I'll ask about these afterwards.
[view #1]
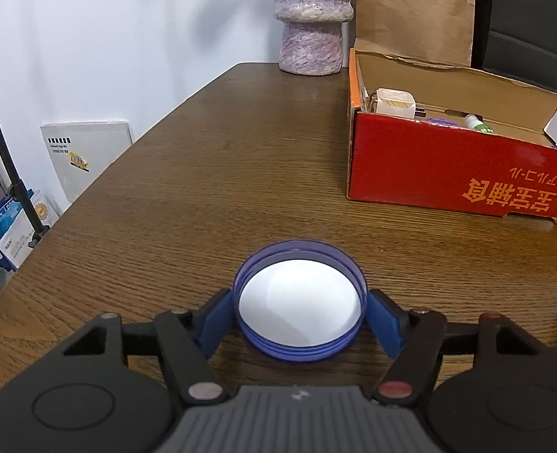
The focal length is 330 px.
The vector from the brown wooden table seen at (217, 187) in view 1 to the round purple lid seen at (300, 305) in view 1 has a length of 0.136 metres.
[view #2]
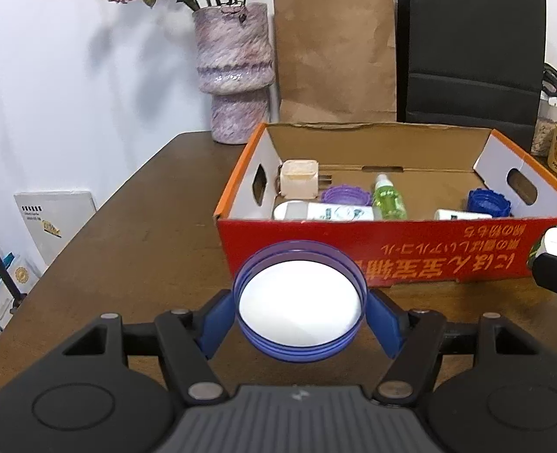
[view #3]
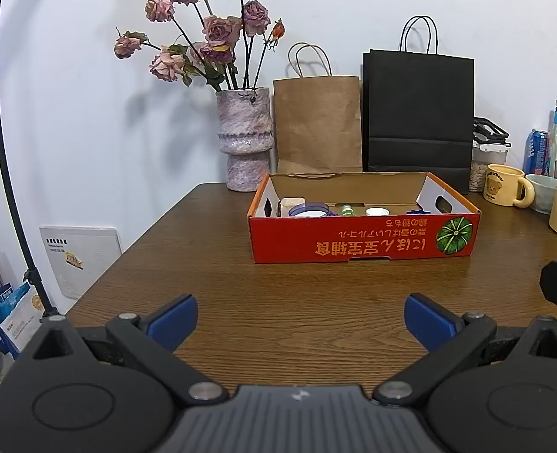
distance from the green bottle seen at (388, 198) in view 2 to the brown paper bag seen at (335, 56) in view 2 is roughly 0.304 metres
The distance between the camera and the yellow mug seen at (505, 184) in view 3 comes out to 0.583 metres.
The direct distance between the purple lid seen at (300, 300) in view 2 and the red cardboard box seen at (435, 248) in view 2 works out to 0.126 metres.
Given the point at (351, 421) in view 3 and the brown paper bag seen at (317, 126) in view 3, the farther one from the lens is the brown paper bag seen at (317, 126) in view 3.
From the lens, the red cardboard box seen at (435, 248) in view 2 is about 0.221 metres away.
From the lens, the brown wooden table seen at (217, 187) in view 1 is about 0.254 metres away.
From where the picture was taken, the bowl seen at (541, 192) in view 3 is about 0.527 metres away.
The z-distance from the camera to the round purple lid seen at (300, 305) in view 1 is 0.151 metres.
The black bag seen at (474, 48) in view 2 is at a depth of 0.381 metres.
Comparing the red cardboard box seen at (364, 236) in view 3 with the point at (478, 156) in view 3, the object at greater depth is the point at (478, 156) in view 3.
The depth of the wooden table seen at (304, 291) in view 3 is 0.384 metres.
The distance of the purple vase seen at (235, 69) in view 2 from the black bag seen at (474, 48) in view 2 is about 0.381 metres.
